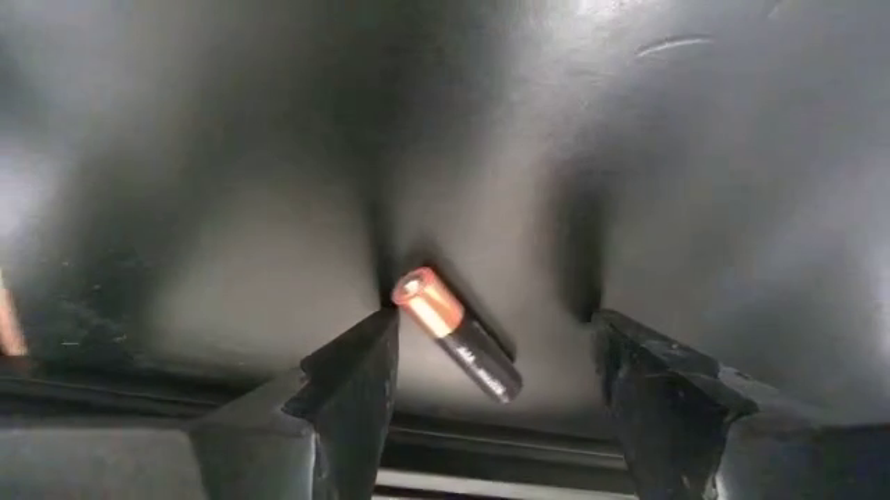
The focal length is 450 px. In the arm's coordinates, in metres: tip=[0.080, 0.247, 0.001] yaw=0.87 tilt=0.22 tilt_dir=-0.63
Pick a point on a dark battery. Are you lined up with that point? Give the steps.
Dark battery: at (459, 340)
Going straight down, the gripper lands at: (490, 328)
Gap right in the image ~ -0.008 m
Gap up in the image ~ 0.001 m
Image right, in the arm's axes = (cos(yaw), sin(yaw)) = (cos(0.87), sin(0.87)) = (0.645, 0.764)
Image up, in the arm's axes = (-sin(yaw), cos(yaw)) = (-0.764, 0.645)
Move = gap right * image right + gap up * image up = -0.008 * (0.645, 0.764) + 0.001 * (-0.764, 0.645) = (-0.006, -0.005) m
New position = tip + move = (0.080, 0.247) + (-0.006, -0.005) = (0.074, 0.242) m
Distance to move = sqrt((-0.006)**2 + (-0.005)**2) = 0.008 m
Lined up (within 0.02 m)? 0.008 < 0.02, so yes
